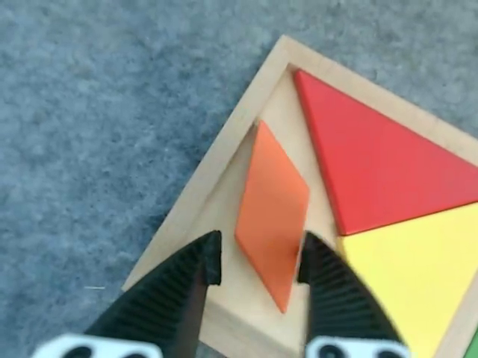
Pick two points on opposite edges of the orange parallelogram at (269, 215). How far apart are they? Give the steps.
Real span: about 2.6 cm
Opposite edges: (238, 210), (304, 222)
Span in the image = sqrt((304 - 238)^2 + (222 - 210)^2) = 67 px
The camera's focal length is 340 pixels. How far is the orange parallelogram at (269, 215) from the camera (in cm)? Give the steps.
Depth = focal length * real span / span in the image = 340 * 2.6 / 67 = 13.2 cm
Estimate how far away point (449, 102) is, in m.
0.145
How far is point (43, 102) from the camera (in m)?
0.146
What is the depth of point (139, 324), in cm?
8.0
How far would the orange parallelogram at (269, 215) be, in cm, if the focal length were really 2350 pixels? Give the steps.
Depth = focal length * real span / span in the image = 2350 * 2.6 / 67 = 91.2 cm
